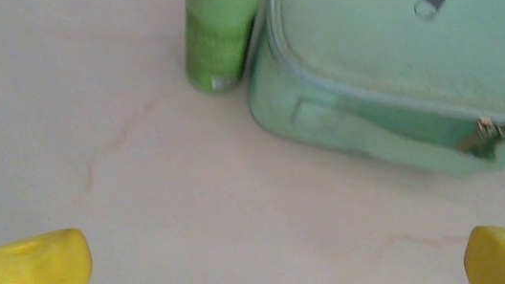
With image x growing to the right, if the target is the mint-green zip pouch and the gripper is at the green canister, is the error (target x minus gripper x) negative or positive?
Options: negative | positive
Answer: positive
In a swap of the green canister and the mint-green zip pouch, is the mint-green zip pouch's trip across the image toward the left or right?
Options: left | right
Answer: left
